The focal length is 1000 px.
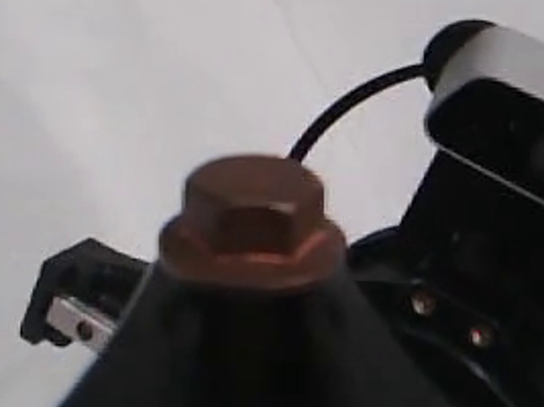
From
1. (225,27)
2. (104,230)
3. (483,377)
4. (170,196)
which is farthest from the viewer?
(225,27)

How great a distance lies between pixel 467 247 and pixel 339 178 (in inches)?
22.75

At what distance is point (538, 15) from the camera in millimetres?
738

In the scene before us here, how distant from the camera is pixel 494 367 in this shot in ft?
0.62

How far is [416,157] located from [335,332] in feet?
2.32

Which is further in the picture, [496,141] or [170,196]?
[170,196]

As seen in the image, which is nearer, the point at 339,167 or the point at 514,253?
the point at 514,253

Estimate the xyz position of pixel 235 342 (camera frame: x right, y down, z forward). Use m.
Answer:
(-0.004, 0.014, 0.102)

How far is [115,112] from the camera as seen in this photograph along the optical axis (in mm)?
529

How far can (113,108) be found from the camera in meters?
0.53

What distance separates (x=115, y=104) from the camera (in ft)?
1.75

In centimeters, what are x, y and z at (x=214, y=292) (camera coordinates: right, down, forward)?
(-0.6, 0.9, 10.0)

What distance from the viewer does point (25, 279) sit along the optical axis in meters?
0.41

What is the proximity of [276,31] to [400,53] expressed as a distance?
0.353 ft

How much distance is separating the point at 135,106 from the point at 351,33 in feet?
0.98

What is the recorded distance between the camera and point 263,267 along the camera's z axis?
0.10 metres

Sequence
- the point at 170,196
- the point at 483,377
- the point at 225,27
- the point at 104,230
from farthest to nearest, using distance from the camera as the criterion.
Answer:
the point at 225,27 → the point at 170,196 → the point at 104,230 → the point at 483,377

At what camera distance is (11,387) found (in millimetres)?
375

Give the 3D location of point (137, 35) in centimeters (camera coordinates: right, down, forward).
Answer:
(-8.1, -10.1, 59.6)

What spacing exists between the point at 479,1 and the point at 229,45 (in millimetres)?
196

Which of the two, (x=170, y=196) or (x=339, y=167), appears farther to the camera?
(x=339, y=167)

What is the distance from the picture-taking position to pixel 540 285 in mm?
199
